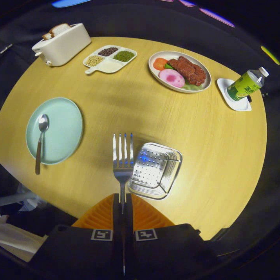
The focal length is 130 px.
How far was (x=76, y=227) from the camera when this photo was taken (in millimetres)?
57

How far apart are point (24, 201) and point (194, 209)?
6.082ft

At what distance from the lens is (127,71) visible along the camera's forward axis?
353 millimetres

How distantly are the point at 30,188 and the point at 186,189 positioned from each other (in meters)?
0.48

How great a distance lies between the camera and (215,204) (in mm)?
277

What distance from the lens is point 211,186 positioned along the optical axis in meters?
0.29

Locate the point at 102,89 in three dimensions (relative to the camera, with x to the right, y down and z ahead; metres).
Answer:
(-0.104, -0.171, 0.337)

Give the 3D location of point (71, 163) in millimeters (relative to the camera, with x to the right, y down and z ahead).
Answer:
(-176, 68, 293)

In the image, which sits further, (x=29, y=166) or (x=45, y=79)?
(x=45, y=79)

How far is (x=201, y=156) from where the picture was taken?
299 millimetres

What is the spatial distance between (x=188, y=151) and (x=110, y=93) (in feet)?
0.89

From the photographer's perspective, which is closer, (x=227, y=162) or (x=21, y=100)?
(x=227, y=162)

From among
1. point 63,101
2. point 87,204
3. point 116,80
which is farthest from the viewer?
point 116,80

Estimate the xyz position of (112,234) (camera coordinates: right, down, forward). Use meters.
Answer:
(-0.014, 0.066, 0.056)

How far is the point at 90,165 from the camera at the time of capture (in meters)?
0.29

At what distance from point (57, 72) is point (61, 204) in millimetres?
540

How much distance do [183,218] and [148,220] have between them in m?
0.28

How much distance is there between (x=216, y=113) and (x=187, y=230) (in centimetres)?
36.9

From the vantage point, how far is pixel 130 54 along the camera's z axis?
1.150 feet

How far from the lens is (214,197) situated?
28.0 centimetres

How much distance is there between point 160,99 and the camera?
33.1 cm

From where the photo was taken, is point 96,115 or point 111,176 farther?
point 96,115

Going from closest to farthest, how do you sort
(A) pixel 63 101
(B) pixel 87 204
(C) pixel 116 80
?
(B) pixel 87 204 < (A) pixel 63 101 < (C) pixel 116 80
